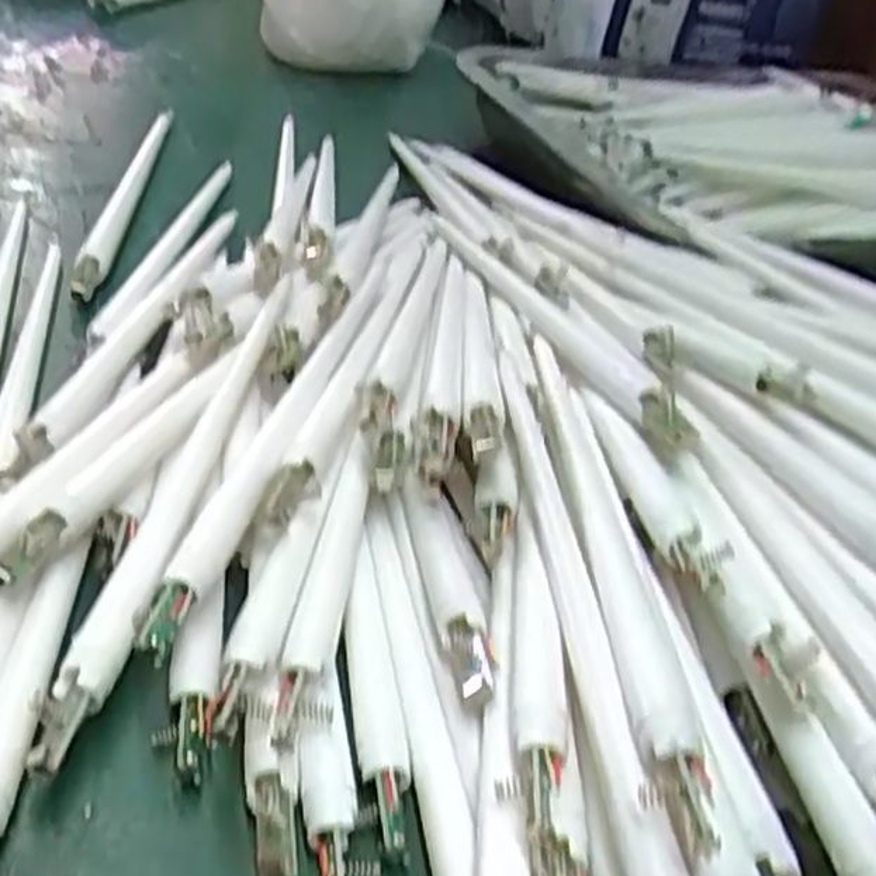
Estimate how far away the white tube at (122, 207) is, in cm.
42.6
